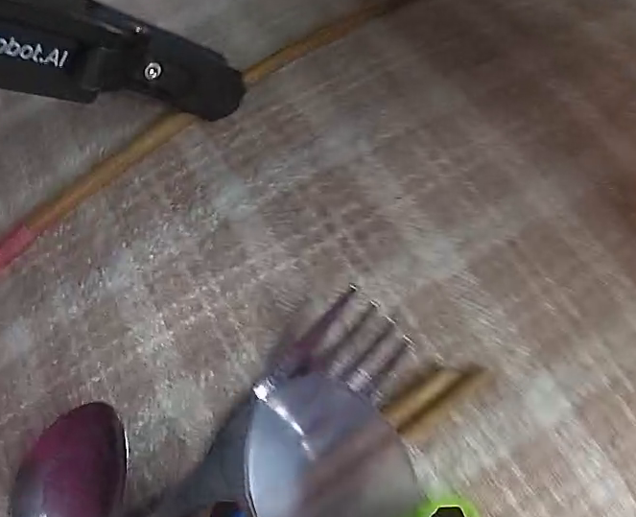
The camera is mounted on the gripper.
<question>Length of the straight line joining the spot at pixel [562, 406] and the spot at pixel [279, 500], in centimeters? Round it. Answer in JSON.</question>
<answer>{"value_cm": 7}</answer>
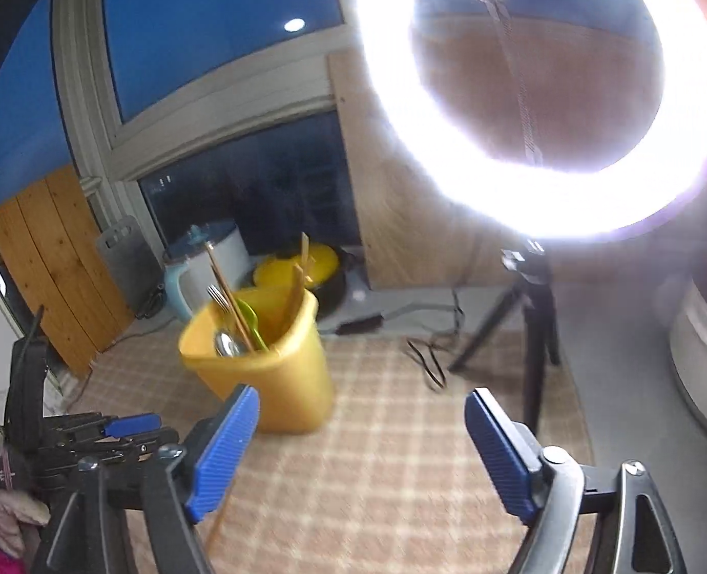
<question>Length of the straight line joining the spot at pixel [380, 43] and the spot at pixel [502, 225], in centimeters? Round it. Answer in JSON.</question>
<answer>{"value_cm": 35}</answer>
